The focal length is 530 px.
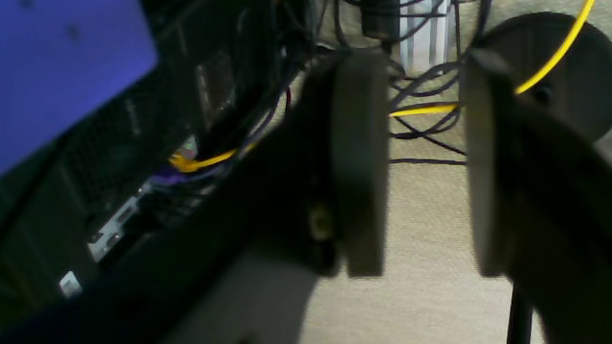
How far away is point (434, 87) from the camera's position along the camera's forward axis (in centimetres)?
71.8

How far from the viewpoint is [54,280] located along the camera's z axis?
0.474 m

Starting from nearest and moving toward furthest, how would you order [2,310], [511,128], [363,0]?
[511,128] < [2,310] < [363,0]

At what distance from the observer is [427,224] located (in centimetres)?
96.8

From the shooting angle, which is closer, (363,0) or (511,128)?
(511,128)

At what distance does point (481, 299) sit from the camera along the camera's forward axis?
1.065 meters

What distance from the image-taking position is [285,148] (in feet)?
0.312

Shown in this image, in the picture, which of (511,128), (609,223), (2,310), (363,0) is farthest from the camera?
(363,0)

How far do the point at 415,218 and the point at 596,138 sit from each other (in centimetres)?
38.2

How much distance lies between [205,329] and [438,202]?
2.895ft

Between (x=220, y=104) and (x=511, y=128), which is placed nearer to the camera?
(x=511, y=128)

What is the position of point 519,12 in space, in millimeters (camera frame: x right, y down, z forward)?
(268, -203, 616)

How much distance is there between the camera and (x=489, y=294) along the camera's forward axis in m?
1.045

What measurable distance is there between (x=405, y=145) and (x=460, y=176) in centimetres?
11.1

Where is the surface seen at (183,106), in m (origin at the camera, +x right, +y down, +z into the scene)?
(-0.117, -0.067, 0.560)

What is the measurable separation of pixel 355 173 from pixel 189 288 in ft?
0.119

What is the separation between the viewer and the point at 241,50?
624mm

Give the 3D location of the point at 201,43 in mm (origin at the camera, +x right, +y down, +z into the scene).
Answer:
(-101, -130, 551)

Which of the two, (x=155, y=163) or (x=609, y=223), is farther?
(x=155, y=163)

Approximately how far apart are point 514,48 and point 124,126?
44.8cm

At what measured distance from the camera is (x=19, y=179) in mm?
410

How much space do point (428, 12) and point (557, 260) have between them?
60.1cm

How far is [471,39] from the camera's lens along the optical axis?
66.3 cm
